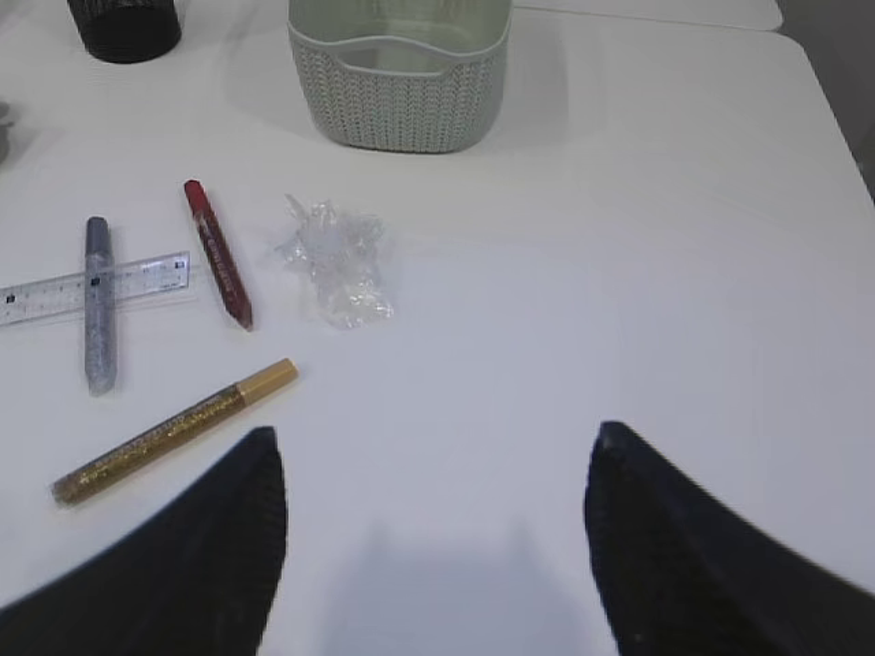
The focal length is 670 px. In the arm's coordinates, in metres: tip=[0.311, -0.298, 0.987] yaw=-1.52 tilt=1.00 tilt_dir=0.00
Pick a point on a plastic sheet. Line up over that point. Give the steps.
Plastic sheet: at (335, 254)
Spot straight below the gripper: (391, 622)
Gap right in the picture: about -0.040 m
Gap up in the picture: about 0.222 m
Picture right, in the arm's axes = (cos(yaw), sin(yaw)) = (cos(-1.52), sin(-1.52)) = (0.051, -0.999)
Picture up, in the arm's axes = (-sin(yaw), cos(yaw)) = (0.999, 0.051)
Move = gap right * picture right + gap up * picture up = -0.040 * (0.051, -0.999) + 0.222 * (0.999, 0.051) = (0.220, 0.051) m
Target = tip + move = (0.311, -0.298) + (0.220, 0.051) = (0.531, -0.247) m
Length of the move = sqrt(0.220^2 + 0.051^2) = 0.226 m
Lined up to begin with (within 0.02 m)? 0.226 >= 0.02, so no
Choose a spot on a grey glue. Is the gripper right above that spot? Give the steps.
Grey glue: at (96, 302)
Spot straight below the gripper: (391, 622)
Gap right in the picture: about -0.173 m
Gap up in the picture: about 0.172 m
Picture right, in the arm's axes = (cos(yaw), sin(yaw)) = (cos(-1.52), sin(-1.52)) = (0.051, -0.999)
Picture up, in the arm's axes = (-sin(yaw), cos(yaw)) = (0.999, 0.051)
Move = gap right * picture right + gap up * picture up = -0.173 * (0.051, -0.999) + 0.172 * (0.999, 0.051) = (0.163, 0.182) m
Target = tip + move = (0.311, -0.298) + (0.163, 0.182) = (0.474, -0.116) m
Length of the move = sqrt(0.163^2 + 0.182^2) = 0.244 m
Lined up (within 0.02 m)? 0.244 >= 0.02, so no
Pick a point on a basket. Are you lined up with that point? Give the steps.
Basket: at (401, 74)
Spot straight below the gripper: (391, 622)
Gap right in the picture: about -0.001 m
Gap up in the picture: about 0.318 m
Picture right, in the arm's axes = (cos(yaw), sin(yaw)) = (cos(-1.52), sin(-1.52)) = (0.051, -0.999)
Picture up, in the arm's axes = (-sin(yaw), cos(yaw)) = (0.999, 0.051)
Move = gap right * picture right + gap up * picture up = -0.001 * (0.051, -0.999) + 0.318 * (0.999, 0.051) = (0.318, 0.017) m
Target = tip + move = (0.311, -0.298) + (0.318, 0.017) = (0.629, -0.281) m
Length of the move = sqrt(0.318^2 + 0.017^2) = 0.318 m
Lined up (within 0.02 m)? 0.318 >= 0.02, so no
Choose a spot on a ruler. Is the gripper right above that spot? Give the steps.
Ruler: at (151, 279)
Spot straight below the gripper: (391, 622)
Gap right in the picture: about -0.145 m
Gap up in the picture: about 0.187 m
Picture right, in the arm's axes = (cos(yaw), sin(yaw)) = (cos(-1.52), sin(-1.52)) = (0.051, -0.999)
Picture up, in the arm's axes = (-sin(yaw), cos(yaw)) = (0.999, 0.051)
Move = gap right * picture right + gap up * picture up = -0.145 * (0.051, -0.999) + 0.187 * (0.999, 0.051) = (0.179, 0.154) m
Target = tip + move = (0.311, -0.298) + (0.179, 0.154) = (0.490, -0.144) m
Length of the move = sqrt(0.179^2 + 0.154^2) = 0.236 m
Lined up (within 0.02 m)? 0.236 >= 0.02, so no
